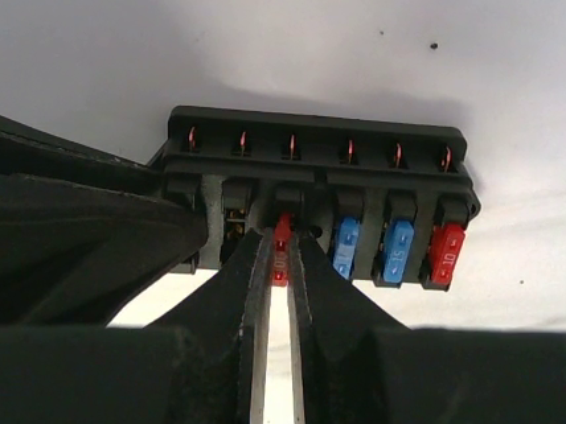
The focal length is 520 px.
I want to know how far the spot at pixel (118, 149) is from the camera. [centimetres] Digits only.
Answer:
17.4
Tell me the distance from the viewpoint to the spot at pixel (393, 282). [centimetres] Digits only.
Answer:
15.5
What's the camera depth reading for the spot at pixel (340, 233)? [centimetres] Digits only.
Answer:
14.7
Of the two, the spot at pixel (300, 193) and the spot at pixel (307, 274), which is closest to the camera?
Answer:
spot at pixel (307, 274)
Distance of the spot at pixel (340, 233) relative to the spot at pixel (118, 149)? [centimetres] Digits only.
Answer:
8.1
